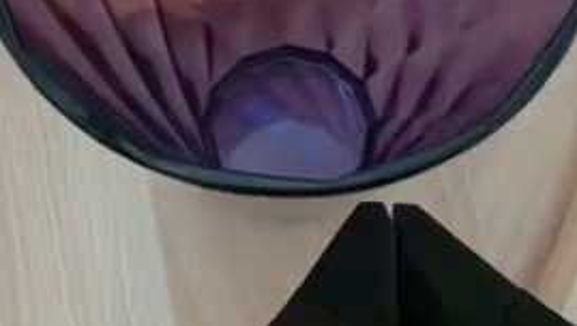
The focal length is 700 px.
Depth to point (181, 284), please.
Close to 245 mm.
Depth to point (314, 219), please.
Close to 249 mm.
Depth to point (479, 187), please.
Close to 292 mm.
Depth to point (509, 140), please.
Close to 296 mm.
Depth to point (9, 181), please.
Close to 251 mm.
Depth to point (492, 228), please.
Close to 289 mm.
